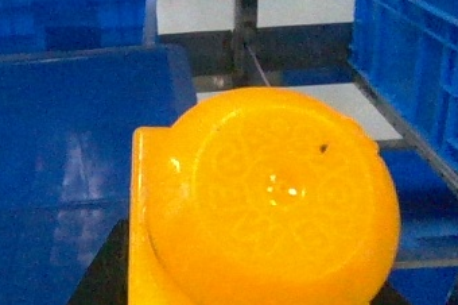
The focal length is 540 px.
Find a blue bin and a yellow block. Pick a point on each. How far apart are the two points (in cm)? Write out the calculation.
Blue bin: at (101, 15), depth: about 95.8 cm
Yellow block: at (267, 220), depth: about 6.1 cm
Offset in the image plane: about 23.3 cm
Depth offset = 95.8 - 6.1 = 89.7 cm
Total distance = sqrt(offset in the image plane^2 + depth offset^2) = sqrt(23.3^2 + 89.7^2) = 92.7 cm
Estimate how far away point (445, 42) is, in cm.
59.9
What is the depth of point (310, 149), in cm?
6.6
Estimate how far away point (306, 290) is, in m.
0.06
